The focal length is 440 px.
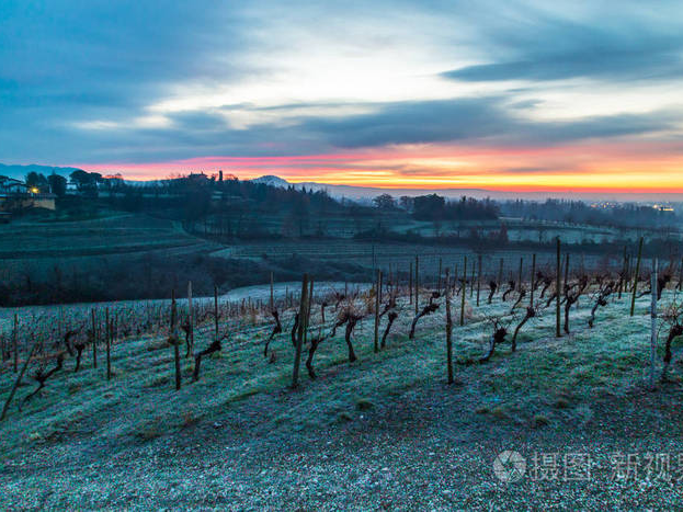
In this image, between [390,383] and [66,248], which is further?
[66,248]

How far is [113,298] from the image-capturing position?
32592 mm

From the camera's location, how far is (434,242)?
5670 cm

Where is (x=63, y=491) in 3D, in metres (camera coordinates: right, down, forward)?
(-3.42, 2.90, 5.54)

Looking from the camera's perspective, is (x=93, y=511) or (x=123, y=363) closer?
(x=93, y=511)

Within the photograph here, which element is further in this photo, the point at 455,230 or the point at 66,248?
the point at 455,230

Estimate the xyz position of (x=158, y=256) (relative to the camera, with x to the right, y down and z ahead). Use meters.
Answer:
(-17.12, 0.01, 42.02)

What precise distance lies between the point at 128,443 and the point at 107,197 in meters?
77.9

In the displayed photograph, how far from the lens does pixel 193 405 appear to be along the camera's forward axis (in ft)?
25.6

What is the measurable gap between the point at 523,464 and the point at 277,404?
3.97 meters

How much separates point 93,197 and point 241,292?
53619 mm

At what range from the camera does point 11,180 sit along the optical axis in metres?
81.3

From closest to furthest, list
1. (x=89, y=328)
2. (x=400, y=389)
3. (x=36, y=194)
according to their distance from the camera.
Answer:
(x=400, y=389) < (x=89, y=328) < (x=36, y=194)

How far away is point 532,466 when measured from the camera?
4.98 metres

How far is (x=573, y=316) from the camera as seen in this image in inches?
437

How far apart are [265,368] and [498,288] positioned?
39.6 feet

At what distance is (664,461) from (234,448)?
17.3 ft

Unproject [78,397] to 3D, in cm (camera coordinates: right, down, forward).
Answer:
(-544, 293, 933)

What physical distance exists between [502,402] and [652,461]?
6.35 ft

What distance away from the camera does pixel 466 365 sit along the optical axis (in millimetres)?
8080

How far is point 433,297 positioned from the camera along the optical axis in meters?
14.4

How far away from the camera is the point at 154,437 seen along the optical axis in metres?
6.81

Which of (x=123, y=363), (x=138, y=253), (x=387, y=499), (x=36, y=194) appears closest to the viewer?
(x=387, y=499)
